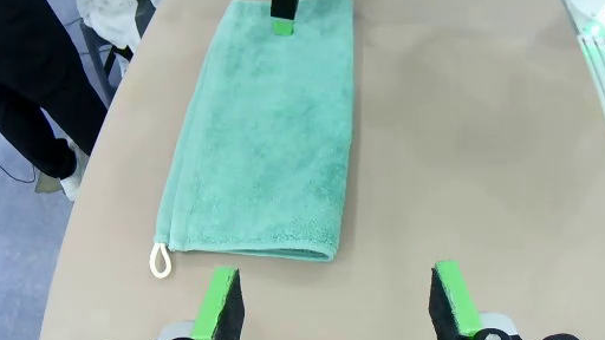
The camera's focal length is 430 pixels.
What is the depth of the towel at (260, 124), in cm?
46.8
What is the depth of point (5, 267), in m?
1.23
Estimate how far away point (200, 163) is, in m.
0.42
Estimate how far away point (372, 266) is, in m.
0.37
